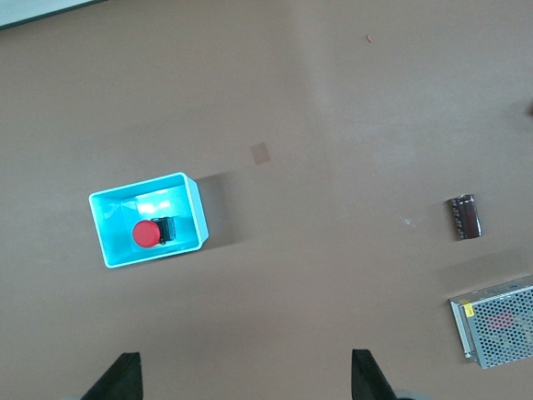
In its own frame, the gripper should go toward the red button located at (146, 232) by 16.0 centimetres to the left and 2.4 centimetres up.
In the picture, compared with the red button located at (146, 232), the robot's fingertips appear lower.
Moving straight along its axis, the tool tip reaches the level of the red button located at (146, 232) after 32.4 centimetres.
